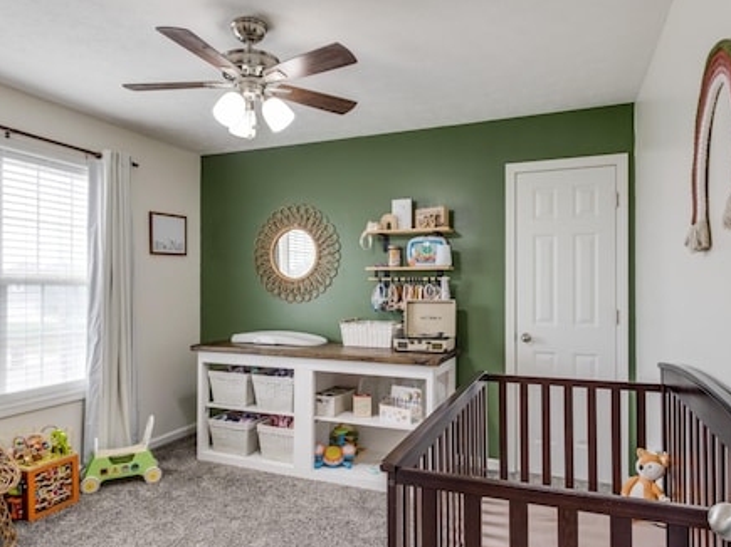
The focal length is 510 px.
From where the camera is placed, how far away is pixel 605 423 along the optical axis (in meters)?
3.21

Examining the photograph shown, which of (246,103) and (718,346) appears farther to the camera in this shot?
(246,103)

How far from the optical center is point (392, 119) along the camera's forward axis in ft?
11.5

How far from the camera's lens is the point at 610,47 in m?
2.46

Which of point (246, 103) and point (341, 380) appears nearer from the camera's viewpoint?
point (246, 103)

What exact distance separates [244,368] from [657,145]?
9.41 feet

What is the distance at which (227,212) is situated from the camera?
433 centimetres

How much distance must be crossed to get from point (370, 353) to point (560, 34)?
79.8 inches

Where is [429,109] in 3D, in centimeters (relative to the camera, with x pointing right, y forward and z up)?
(40, 331, 105)

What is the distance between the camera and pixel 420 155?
3703mm

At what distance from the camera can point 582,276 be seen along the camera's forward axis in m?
3.29

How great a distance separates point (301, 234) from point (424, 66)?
1.79 metres

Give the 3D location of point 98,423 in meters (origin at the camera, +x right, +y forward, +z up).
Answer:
(-1.77, 3.29, -1.00)

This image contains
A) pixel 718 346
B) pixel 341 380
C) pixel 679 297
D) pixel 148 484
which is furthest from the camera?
pixel 341 380

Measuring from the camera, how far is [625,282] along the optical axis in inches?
125

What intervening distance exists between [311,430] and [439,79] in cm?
227

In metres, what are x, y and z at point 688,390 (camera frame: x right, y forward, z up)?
(1.02, 1.64, -0.37)

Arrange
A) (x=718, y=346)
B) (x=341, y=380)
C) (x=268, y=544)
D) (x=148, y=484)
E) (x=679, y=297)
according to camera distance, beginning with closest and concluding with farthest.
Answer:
(x=718, y=346)
(x=679, y=297)
(x=268, y=544)
(x=148, y=484)
(x=341, y=380)

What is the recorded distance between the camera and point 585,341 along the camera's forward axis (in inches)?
128

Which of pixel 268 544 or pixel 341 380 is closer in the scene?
pixel 268 544

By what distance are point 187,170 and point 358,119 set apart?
1.68 m

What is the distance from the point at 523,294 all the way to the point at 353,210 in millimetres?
1372

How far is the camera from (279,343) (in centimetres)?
368
